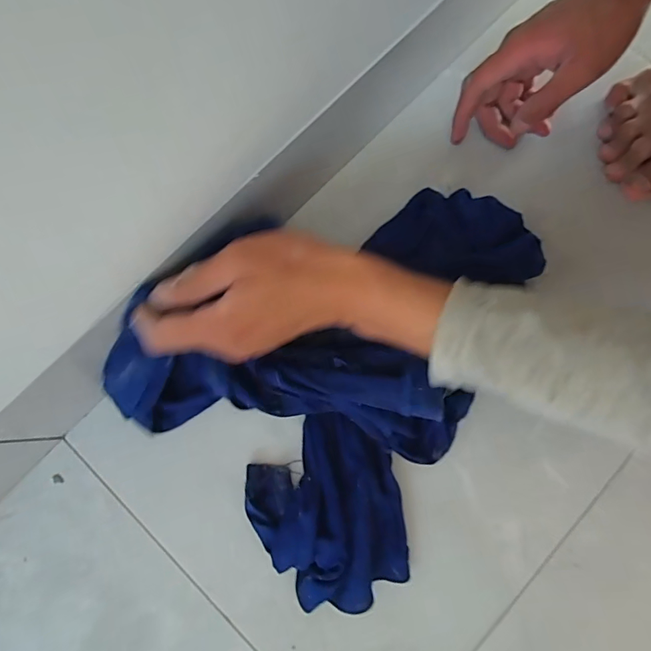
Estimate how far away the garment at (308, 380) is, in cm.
33.5
